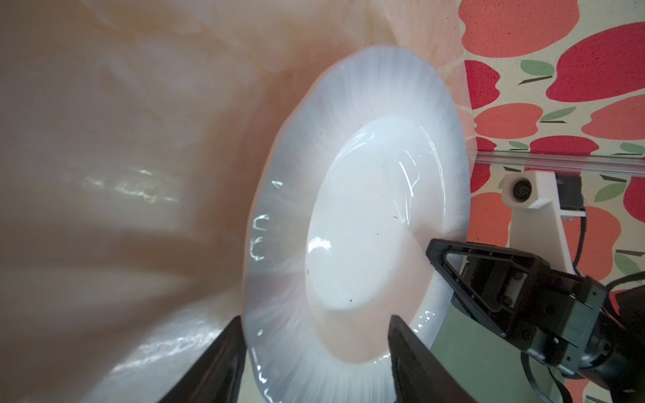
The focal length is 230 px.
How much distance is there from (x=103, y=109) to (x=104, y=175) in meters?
0.02

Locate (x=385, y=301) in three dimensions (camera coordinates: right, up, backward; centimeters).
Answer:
(5.7, -8.2, -18.9)

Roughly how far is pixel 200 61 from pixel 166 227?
0.06 meters

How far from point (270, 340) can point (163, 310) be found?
44mm

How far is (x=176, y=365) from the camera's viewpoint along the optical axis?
0.313 ft

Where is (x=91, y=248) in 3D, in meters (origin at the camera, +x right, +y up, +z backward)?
(-0.070, -0.015, -0.069)

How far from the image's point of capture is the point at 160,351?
0.09m

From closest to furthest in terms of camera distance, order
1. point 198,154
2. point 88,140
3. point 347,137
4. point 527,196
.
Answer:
1. point 88,140
2. point 198,154
3. point 347,137
4. point 527,196

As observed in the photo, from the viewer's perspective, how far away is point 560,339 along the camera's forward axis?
0.449 ft

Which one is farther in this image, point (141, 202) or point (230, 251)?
point (230, 251)

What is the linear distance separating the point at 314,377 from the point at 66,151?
136mm

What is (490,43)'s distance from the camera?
363 millimetres

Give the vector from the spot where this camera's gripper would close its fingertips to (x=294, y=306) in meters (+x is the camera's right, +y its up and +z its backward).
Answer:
(-0.011, 0.003, -0.010)

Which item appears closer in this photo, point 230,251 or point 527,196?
point 230,251

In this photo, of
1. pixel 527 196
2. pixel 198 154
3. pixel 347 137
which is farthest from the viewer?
pixel 527 196

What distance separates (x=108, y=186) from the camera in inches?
2.74

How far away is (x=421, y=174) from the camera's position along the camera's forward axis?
0.607 ft

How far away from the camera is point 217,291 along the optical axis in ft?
0.34

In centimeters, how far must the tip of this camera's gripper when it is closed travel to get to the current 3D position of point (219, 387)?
4.0

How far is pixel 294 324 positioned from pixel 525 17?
1.523 ft

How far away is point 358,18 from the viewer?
148 millimetres

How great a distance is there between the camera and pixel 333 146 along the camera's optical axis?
103mm

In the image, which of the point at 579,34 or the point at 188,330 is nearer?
the point at 188,330

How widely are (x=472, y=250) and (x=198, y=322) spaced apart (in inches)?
7.77

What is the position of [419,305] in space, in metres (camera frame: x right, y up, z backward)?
(0.088, -0.088, -0.196)

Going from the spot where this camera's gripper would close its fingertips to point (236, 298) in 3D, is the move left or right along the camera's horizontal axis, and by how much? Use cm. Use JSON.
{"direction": "left", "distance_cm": 4.1}

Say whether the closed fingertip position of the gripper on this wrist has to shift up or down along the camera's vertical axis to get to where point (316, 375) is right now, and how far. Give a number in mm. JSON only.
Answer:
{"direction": "down", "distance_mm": 40}
